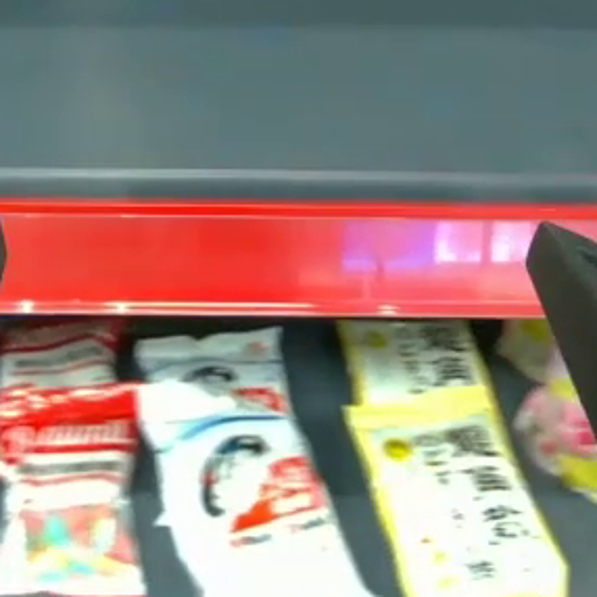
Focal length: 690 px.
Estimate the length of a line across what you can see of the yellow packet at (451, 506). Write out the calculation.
Physical span ≈ 11.9 cm
Opposite edges: (384, 528), (523, 484)
Apparent span = √((523 − 384)² + (528 − 484)²) = 146 px
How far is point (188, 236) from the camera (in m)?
0.224
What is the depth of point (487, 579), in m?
0.497
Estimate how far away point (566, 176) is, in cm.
22.6
